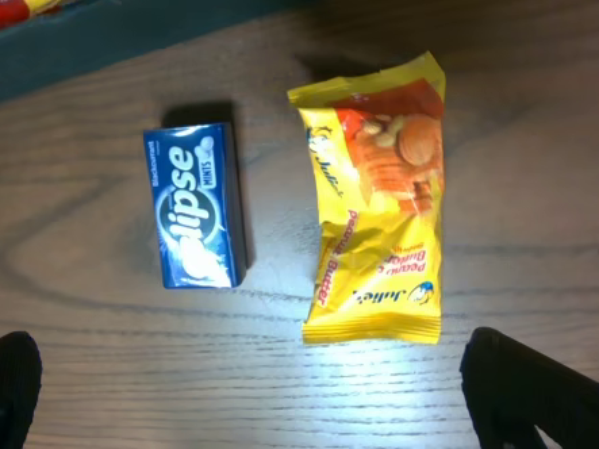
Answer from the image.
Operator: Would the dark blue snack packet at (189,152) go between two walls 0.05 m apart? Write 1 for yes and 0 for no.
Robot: 1
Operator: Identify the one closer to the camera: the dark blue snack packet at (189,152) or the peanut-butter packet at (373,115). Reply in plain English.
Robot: Comparing how far the dark blue snack packet at (189,152) and the peanut-butter packet at (373,115) are from the camera, the nearer is the peanut-butter packet.
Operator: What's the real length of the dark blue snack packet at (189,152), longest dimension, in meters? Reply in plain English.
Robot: The object referred to as the dark blue snack packet at (189,152) is roughly 0.074 m long.
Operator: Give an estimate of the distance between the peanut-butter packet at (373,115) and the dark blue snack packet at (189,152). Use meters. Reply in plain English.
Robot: The direct distance between the peanut-butter packet at (373,115) and the dark blue snack packet at (189,152) works out to 0.080 m.
